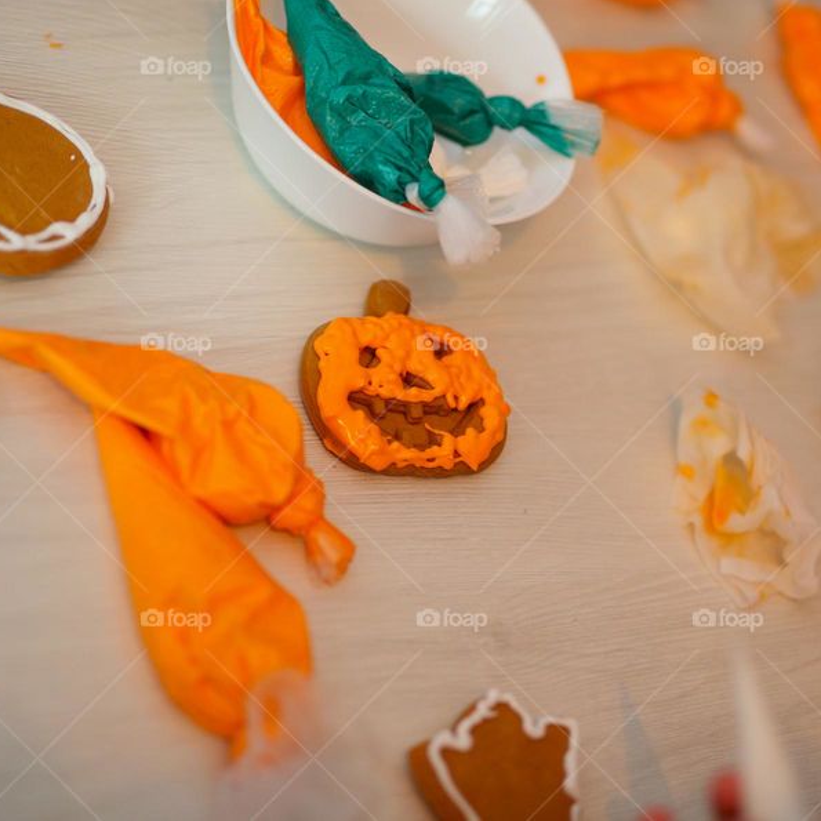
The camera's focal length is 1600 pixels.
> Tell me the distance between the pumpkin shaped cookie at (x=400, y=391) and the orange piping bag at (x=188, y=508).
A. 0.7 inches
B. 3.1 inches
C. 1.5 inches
B
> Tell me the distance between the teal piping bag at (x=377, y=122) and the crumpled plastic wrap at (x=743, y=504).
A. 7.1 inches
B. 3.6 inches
A
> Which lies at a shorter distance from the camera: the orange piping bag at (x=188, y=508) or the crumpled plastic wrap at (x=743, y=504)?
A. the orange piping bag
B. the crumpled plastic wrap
A
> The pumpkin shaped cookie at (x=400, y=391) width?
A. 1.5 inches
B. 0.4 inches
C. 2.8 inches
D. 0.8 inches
C
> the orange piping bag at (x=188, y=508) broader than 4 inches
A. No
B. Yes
A
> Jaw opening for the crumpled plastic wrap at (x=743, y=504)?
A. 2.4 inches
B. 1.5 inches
B
